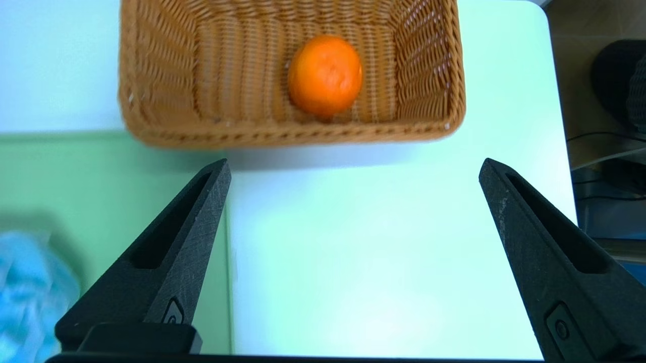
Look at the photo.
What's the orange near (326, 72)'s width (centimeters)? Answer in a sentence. The real width of the orange near (326, 72) is roughly 6.8 cm.
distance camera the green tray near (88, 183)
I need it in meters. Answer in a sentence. The green tray near (88, 183) is at a depth of 0.329 m.
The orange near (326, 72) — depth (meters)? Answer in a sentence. The camera sees the orange near (326, 72) at a depth of 0.286 m.
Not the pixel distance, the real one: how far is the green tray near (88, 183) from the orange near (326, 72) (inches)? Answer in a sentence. Measured point to point, the green tray near (88, 183) and the orange near (326, 72) are 10.4 in apart.
